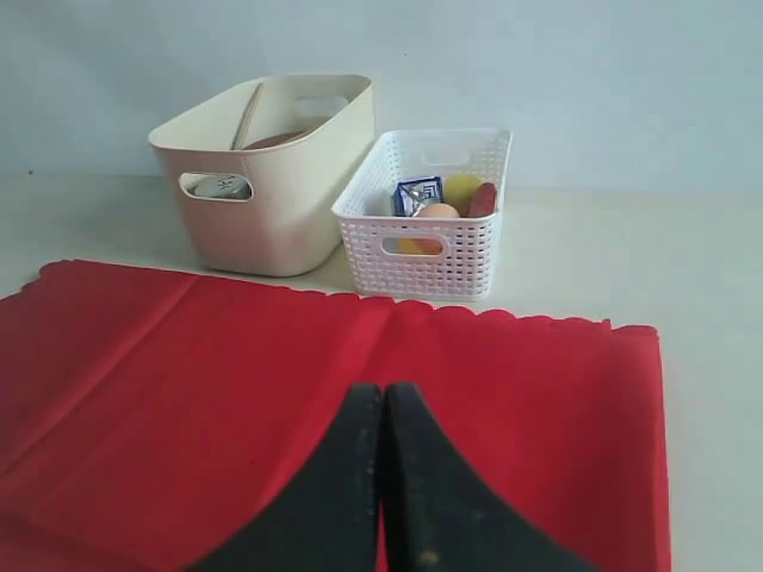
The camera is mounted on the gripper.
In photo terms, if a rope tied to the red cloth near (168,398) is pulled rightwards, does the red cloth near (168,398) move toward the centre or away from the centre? toward the centre
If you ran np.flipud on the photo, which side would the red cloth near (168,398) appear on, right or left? left
